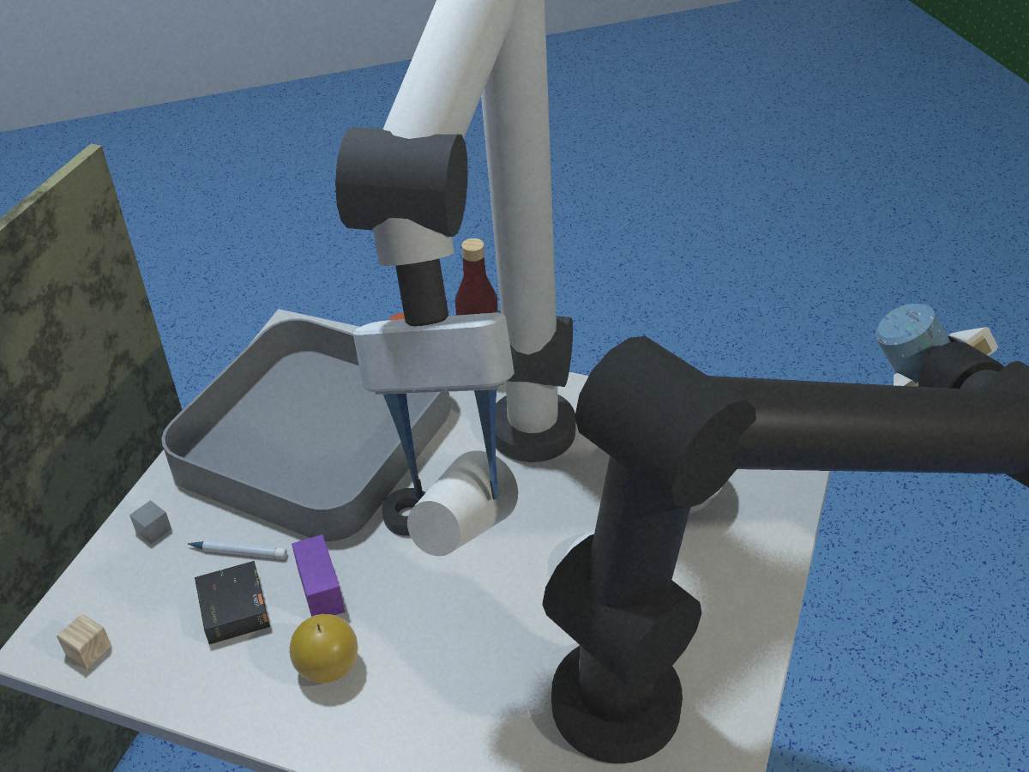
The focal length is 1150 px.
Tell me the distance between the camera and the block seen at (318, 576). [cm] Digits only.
137
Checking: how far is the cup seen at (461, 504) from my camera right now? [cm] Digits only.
106
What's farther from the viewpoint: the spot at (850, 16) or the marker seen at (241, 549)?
spot at (850, 16)
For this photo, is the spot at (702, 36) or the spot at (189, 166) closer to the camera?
spot at (189, 166)
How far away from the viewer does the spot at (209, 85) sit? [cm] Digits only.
412
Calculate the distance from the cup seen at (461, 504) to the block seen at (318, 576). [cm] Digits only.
38
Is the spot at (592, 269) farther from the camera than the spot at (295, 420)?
Yep.
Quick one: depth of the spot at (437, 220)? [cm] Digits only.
100
